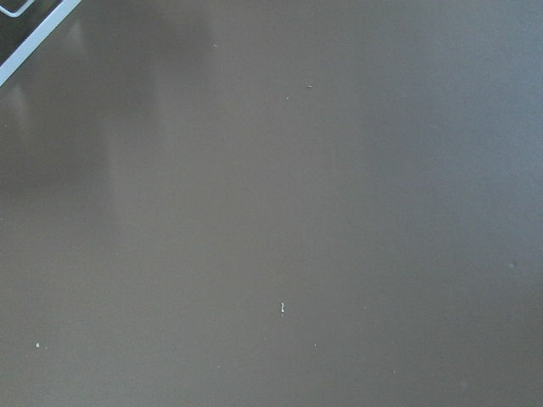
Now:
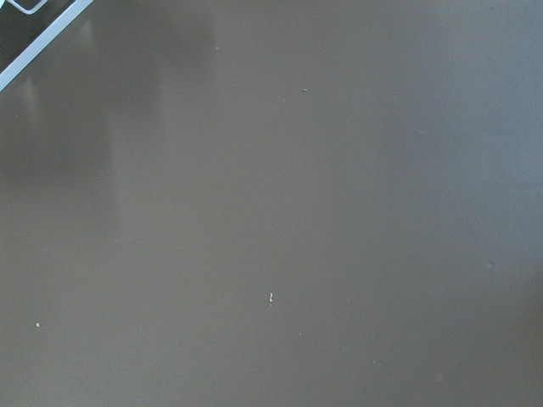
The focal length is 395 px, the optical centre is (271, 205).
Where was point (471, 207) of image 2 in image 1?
[489, 204]
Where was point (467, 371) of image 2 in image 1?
[491, 377]
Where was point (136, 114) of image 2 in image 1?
[131, 119]
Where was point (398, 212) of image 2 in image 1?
[413, 212]
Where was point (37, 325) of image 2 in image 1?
[37, 345]
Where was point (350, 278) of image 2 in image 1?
[365, 284]
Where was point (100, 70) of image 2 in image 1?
[92, 74]
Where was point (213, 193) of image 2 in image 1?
[217, 200]
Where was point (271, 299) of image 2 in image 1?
[282, 309]
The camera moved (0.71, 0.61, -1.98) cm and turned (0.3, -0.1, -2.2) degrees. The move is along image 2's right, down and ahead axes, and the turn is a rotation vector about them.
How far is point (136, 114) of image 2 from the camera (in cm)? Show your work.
In image 1: (131, 119)
Lens distortion: small
Without the rotation = (131, 119) rotated by (-0.3, 0.1, 2.2) degrees = (135, 116)
Parallax in y = 116 - 114 = 2 px, too small to triangulate
Depth ≈ 36.4 cm
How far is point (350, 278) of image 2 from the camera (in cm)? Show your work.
In image 1: (365, 284)
Lens distortion: small
Without the rotation = (365, 284) rotated by (-0.3, 0.1, 2.2) degrees = (363, 290)
Parallax in x = 363 - 350 = 13 px
Pixels from centre = 363 - 271 = 92 px
Depth = (focal length · move right - pixels from centre · move ahead) / parallax = (395 · 0.71 - 92 · (-1.98)) / 13 = (280.45 - (-182.16)) / 13 = 462.61 / 13 = 35.6 cm
